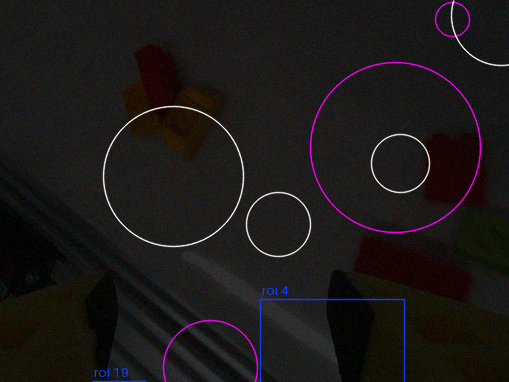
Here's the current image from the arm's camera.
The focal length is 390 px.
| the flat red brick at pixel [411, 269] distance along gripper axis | 11 cm |
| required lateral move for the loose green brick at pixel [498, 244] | right |
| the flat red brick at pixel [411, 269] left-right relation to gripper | right |
